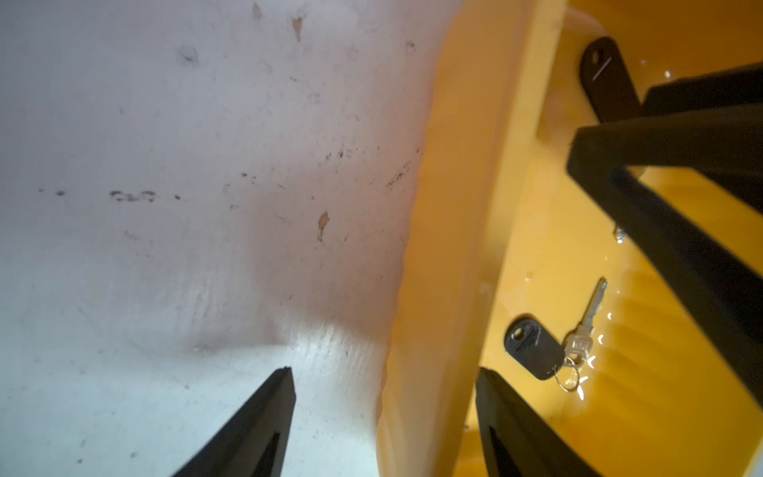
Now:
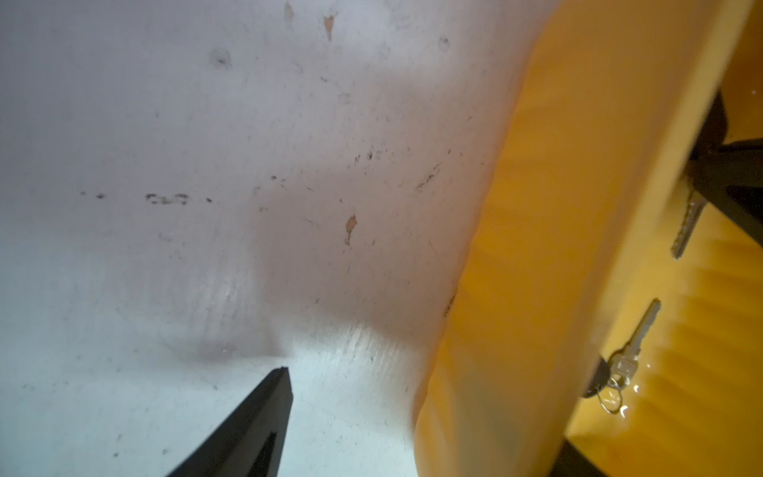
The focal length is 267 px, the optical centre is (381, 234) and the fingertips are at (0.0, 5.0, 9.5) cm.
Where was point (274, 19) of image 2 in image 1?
[242, 19]
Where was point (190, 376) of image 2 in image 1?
[160, 376]
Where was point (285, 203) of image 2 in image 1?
[256, 200]
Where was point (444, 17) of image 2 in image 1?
[410, 22]
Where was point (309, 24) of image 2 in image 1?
[278, 25]
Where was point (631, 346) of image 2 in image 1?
[583, 325]
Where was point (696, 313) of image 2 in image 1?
[639, 288]
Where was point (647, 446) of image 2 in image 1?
[609, 421]
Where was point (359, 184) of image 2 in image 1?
[330, 182]
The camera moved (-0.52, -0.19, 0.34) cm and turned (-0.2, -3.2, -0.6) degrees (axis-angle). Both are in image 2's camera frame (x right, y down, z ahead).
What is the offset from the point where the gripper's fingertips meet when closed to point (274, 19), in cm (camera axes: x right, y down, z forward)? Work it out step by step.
Same point in image 1: (242, 19)
Lens distortion: small
With the camera's turn undone = (242, 19) rotated by (0.2, 3.2, 0.6) degrees = (262, 22)
Parallax in x = 262 - 274 = -12 px
Pixels from centre = 262 - 381 = -119 px
Depth = (focal length · move right - pixels from centre · move ahead) / parallax = (267 · (-0.52) - (-119) · 0.34) / (-12) = (-138.84 - (-40.46)) / (-12) = -98.38 / (-12) = 8.2 cm
Right of the camera ≈ -3.3 cm
Down from the camera ≈ -6.2 cm
Offset = (right, down, depth) - fingertips = (-3.3, -6.2, 8.2) - (0.0, 5.0, 9.5) = (-3.3, -11.2, -1.3) cm
Between the fingers? no
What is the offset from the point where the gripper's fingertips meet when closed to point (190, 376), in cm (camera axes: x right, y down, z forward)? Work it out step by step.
Same point in image 1: (160, 376)
Lens distortion: small
With the camera's turn undone = (160, 376) rotated by (0.2, 3.2, 0.6) degrees = (183, 367)
Parallax in y = 367 - 376 = -9 px, too small to triangulate
Depth by eye ≈ 10.1 cm
Right of the camera ≈ -7.3 cm
Down from the camera ≈ 5.0 cm
Offset = (right, down, depth) - fingertips = (-7.3, 5.0, 10.1) - (0.0, 5.0, 9.5) = (-7.3, 0.0, 0.6) cm
Between the fingers? no
